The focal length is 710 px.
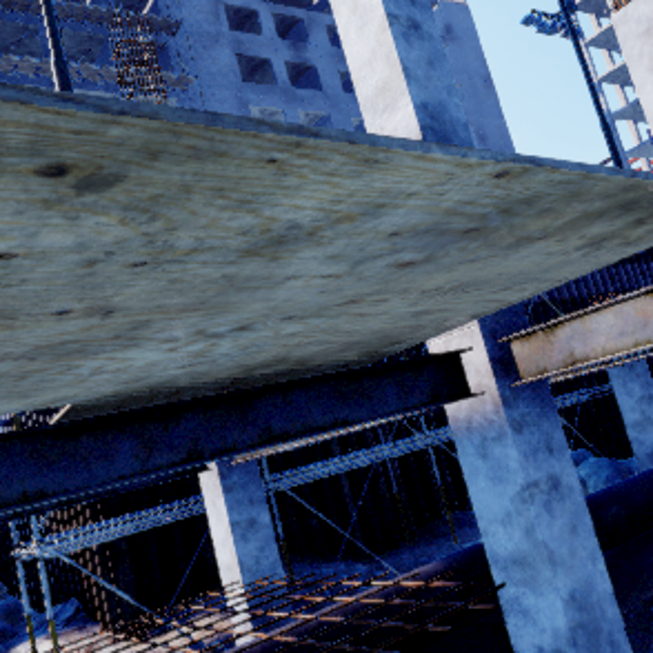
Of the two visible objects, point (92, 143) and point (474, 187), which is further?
point (474, 187)

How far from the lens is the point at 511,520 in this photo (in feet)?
17.9

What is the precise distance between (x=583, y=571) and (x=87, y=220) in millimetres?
5206

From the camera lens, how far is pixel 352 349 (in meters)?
3.84

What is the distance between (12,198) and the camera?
3.44 feet

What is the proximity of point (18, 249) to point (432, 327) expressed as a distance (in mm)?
2757

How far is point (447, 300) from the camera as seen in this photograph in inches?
119

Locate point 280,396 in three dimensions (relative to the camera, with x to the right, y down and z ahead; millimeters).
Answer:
(-297, 449, 4667)

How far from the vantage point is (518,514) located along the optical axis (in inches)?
213

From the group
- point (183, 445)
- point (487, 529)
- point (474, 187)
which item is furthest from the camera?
point (487, 529)

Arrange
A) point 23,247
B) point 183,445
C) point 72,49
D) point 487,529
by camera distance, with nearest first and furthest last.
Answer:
point 23,247 → point 183,445 → point 487,529 → point 72,49

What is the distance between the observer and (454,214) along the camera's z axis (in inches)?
68.2

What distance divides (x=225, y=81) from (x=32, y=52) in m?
12.1

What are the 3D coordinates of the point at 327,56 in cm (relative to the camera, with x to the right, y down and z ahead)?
(10, -2075, 5402)

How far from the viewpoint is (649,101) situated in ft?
30.4

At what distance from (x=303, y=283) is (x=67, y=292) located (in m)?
0.69

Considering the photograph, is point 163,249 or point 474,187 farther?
point 474,187

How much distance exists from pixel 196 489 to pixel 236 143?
13.4m

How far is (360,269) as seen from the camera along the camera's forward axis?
6.76 ft

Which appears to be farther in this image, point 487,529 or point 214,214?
point 487,529

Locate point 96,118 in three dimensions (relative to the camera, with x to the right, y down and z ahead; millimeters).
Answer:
(-289, -263, 890)

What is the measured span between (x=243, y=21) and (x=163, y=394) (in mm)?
54522

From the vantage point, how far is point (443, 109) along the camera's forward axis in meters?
6.01
